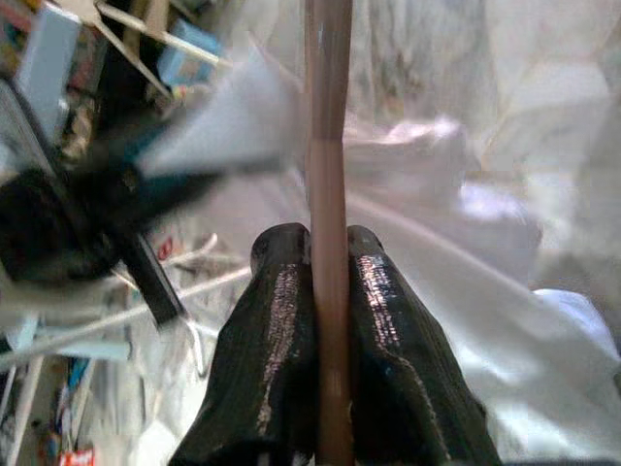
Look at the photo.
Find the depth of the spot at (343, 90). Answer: 7.6 centimetres
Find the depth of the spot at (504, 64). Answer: 83.5 centimetres
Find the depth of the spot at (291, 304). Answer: 6.5 centimetres
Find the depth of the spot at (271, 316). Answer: 6.2 centimetres
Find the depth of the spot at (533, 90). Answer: 78.8 centimetres
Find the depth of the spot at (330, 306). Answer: 6.8 centimetres
